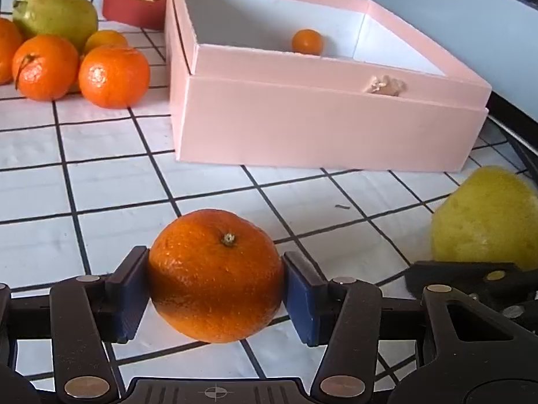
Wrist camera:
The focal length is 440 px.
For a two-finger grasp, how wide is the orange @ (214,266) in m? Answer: About 0.041 metres
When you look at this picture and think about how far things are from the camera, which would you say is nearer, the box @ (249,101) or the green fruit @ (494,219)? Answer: The green fruit
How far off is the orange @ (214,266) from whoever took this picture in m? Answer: About 0.125 metres
